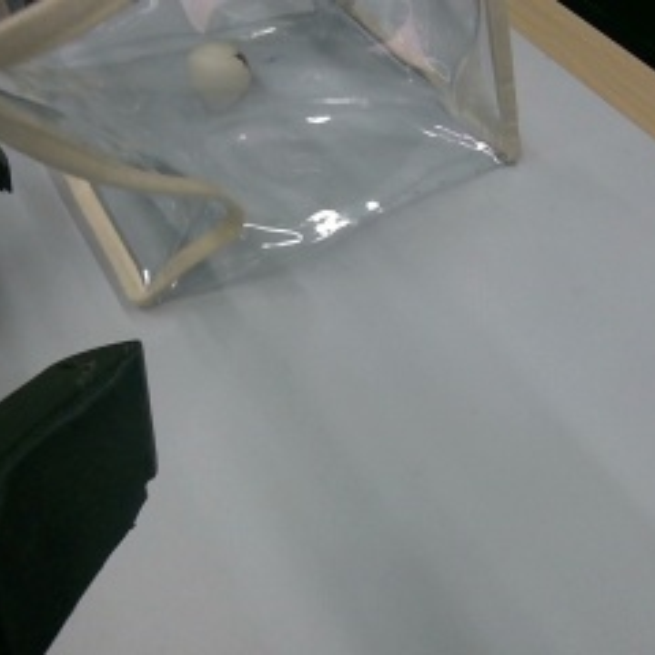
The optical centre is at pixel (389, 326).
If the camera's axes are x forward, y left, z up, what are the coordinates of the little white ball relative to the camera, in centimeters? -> (40.3, 11.5, 17.1)
